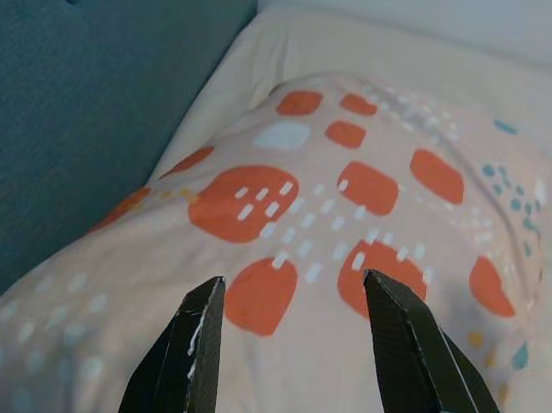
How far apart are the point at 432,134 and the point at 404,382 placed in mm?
398

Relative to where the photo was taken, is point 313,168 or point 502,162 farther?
point 502,162

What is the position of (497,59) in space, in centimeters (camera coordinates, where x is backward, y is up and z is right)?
(-88.4, 30.7, 46.2)

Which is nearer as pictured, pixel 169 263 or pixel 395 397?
pixel 395 397

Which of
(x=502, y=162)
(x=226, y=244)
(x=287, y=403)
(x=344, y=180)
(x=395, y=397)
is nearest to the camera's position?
(x=395, y=397)

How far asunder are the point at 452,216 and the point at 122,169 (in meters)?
0.33

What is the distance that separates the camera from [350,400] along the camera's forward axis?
23.0 centimetres

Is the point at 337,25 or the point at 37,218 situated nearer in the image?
the point at 37,218

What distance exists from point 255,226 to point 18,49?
185 millimetres

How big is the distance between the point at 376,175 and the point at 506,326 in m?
0.15

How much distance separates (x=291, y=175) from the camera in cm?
33.7

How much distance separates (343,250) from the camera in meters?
0.29

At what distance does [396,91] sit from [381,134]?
113 mm

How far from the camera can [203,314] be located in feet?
0.30

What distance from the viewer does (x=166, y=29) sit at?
1.512 ft

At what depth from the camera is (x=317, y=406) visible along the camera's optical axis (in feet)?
0.73

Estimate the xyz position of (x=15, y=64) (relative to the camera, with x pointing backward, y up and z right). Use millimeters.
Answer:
(-253, 88, -161)

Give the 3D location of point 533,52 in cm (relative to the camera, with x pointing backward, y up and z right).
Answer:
(-90.4, 32.9, 54.8)

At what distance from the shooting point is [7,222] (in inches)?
10.92

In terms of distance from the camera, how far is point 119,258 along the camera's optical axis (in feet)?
0.84

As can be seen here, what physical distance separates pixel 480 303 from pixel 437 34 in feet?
2.50

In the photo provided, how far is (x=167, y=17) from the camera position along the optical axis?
1.497ft

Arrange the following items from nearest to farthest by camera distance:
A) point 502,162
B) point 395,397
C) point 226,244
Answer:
point 395,397 → point 226,244 → point 502,162
